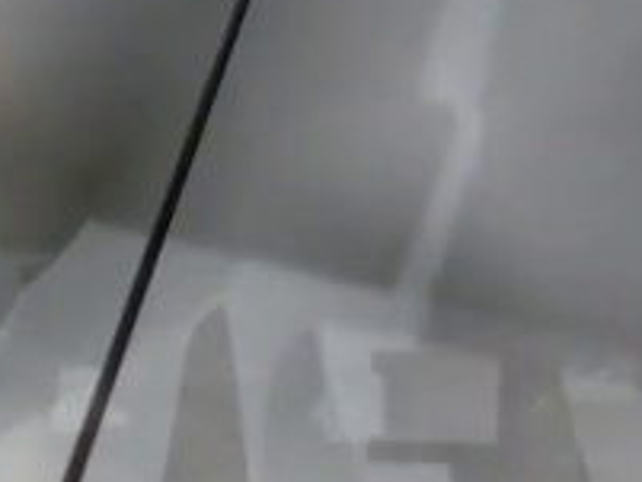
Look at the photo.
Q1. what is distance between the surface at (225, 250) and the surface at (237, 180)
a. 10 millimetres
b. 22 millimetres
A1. b. 22 millimetres

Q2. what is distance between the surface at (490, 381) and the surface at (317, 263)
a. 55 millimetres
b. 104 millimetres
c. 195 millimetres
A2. a. 55 millimetres

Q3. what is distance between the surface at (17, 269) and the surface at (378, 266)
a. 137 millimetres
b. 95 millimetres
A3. b. 95 millimetres

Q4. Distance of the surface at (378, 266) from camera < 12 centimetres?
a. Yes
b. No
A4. b. No

